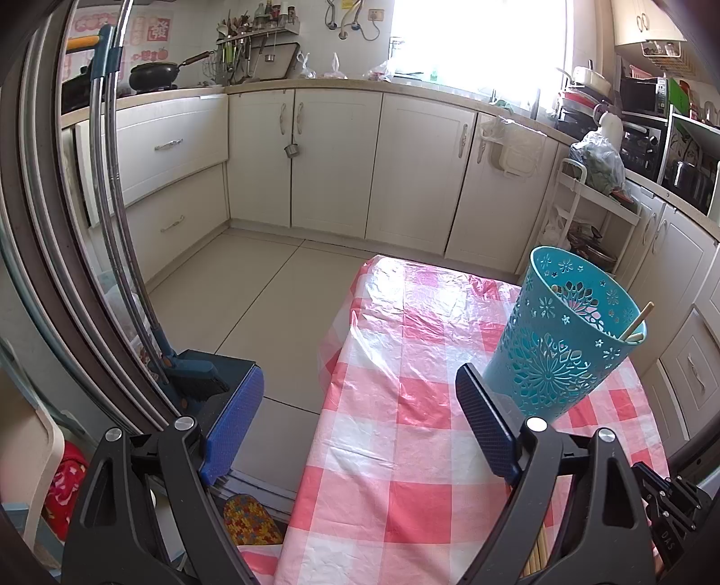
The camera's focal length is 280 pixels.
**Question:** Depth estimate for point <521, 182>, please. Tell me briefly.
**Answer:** Maybe 92.6 cm.

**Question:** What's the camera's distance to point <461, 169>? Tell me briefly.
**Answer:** 97.2 cm from the camera.

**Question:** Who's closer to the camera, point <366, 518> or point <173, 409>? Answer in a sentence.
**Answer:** Point <366, 518> is closest.

